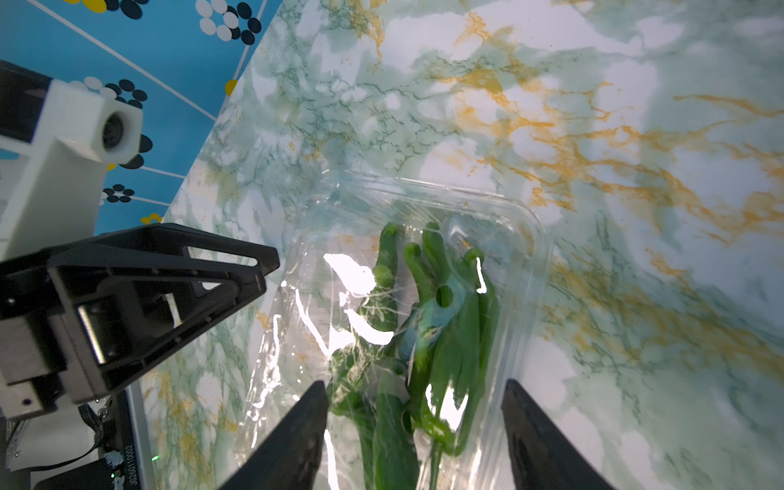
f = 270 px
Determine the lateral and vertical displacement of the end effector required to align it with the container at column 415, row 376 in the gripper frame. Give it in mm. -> right: 3mm, down: 31mm
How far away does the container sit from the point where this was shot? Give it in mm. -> 137mm
